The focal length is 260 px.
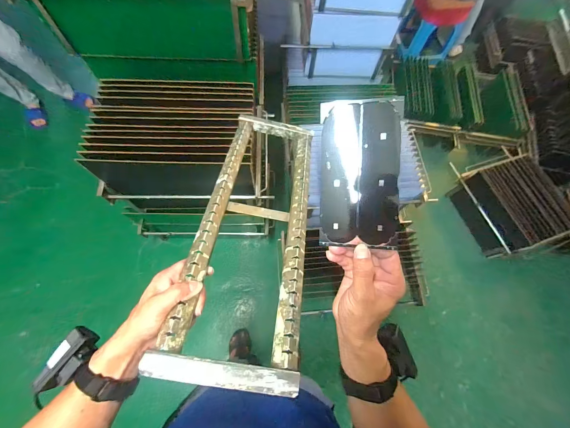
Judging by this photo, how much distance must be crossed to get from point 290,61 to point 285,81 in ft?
0.61

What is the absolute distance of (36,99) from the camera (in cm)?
176.3

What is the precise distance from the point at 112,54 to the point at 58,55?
1.31 meters

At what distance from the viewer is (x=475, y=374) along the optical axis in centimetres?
137.0

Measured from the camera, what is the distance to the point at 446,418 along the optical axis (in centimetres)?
135.4

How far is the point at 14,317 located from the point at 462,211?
270.1cm

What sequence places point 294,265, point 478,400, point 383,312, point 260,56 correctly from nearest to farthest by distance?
point 383,312 < point 294,265 < point 260,56 < point 478,400

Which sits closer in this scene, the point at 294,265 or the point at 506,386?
the point at 294,265

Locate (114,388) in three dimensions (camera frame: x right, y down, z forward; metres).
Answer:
(-0.212, 0.217, 0.320)

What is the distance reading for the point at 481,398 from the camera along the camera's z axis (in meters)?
1.35

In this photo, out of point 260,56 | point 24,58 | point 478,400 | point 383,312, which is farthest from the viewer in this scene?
point 24,58

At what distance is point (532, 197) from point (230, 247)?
5.687ft

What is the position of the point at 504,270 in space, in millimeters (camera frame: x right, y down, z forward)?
(1342, 343, 1569)

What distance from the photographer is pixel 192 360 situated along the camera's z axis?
29.6 cm

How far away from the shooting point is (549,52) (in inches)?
60.42

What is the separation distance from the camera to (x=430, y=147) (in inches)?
69.23

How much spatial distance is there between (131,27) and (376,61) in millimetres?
1193

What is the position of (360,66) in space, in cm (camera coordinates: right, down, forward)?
(42.9, -83.4, 145.4)

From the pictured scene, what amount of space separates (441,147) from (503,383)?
4.633 ft

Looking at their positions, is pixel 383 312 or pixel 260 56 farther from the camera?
pixel 260 56

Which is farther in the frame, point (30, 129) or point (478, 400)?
point (30, 129)

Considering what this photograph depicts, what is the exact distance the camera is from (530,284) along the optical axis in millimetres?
1524

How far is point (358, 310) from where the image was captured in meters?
0.29
